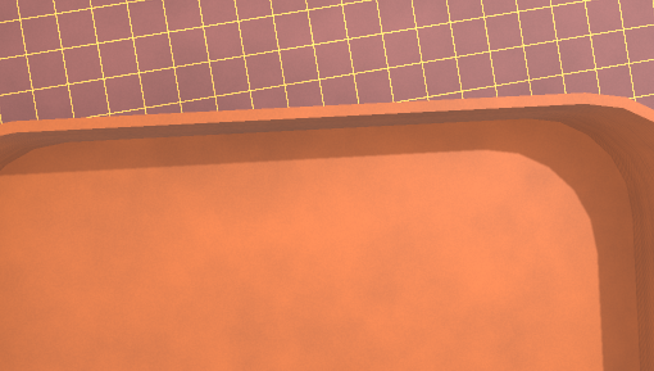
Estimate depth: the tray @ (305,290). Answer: 21.3 cm.
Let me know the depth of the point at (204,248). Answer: 20.8 cm.
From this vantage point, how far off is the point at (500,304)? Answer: 22.1 cm.
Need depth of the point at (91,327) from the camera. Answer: 20.4 cm.
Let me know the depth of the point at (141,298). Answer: 20.6 cm.
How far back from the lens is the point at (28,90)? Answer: 20.3 cm.
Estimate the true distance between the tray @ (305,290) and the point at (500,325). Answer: 9.0 cm.
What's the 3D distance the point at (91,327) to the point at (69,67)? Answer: 11.6 cm.
